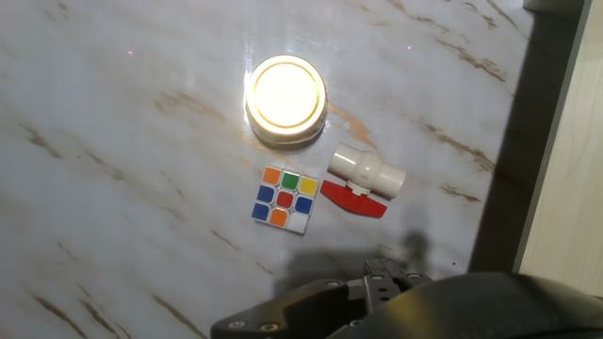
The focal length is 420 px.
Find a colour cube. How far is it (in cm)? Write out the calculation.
Location: (287, 191)
Edge pixels: (276, 226), (293, 172)
Apparent size = √((293 − 276)² + (226 − 172)²) = 57 px
Actual size ≈ 5.5 cm
Depth = focal length × actual size / apparent size = 420 × 5.5 / 57 = 40.5 cm
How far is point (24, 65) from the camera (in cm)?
45.3
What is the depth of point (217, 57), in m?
0.459
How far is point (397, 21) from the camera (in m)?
0.465
